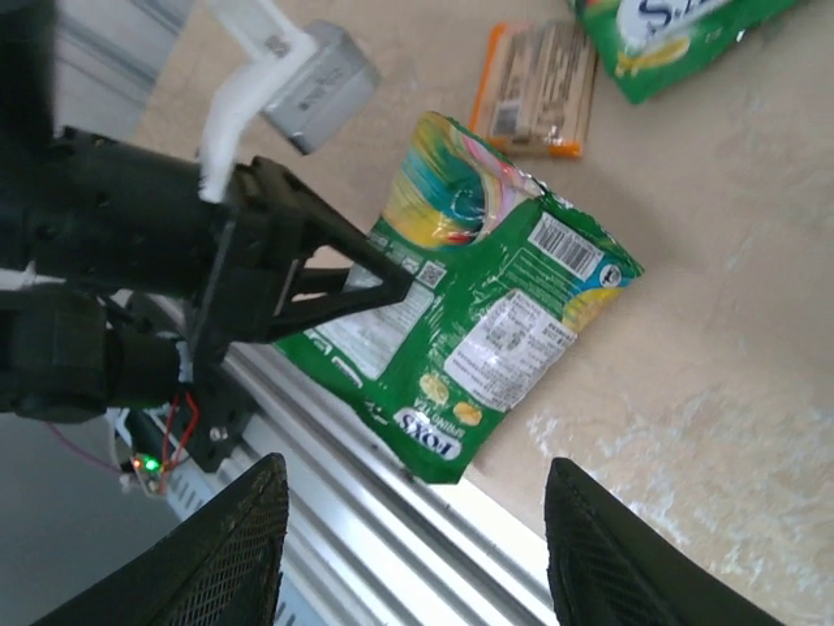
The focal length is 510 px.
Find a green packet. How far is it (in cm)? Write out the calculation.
Position in the image: (514, 268)
Opposite edges: (348, 402), (539, 185)
Span in pixels = √((539 − 348)² + (402 − 185)²) = 289 px
Actual span ≈ 15.1 cm
Depth = focal length × actual span ÷ span in pixels = 510 × 15.1 ÷ 289 = 26.6 cm
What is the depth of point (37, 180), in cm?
16.3
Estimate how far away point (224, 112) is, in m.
0.177
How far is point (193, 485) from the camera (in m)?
0.415
